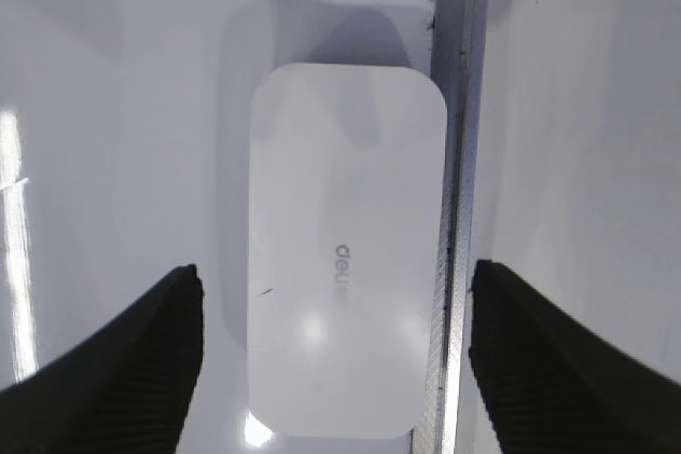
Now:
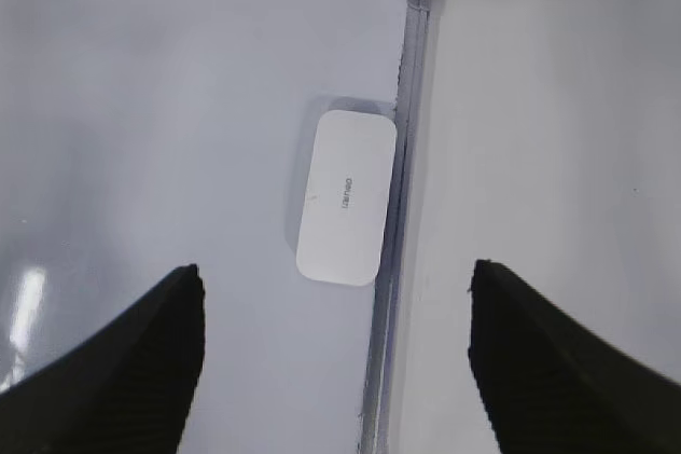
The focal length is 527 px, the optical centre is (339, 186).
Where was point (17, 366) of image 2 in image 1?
out of view
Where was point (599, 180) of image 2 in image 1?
out of view
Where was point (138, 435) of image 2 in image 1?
on the gripper
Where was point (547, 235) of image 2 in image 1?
out of view
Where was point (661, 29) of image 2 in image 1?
out of view
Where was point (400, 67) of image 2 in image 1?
out of view
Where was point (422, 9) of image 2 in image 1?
out of view
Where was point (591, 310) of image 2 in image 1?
out of view
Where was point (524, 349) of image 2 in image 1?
on the gripper
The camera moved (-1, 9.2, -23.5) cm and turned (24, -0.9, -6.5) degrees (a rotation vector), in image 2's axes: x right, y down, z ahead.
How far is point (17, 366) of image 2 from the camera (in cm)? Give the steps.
In image 1: out of view, so can't triangulate
Depth ~ 40.5 cm
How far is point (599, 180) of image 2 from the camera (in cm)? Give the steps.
In image 1: out of view, so can't triangulate
Depth ~ 41.7 cm
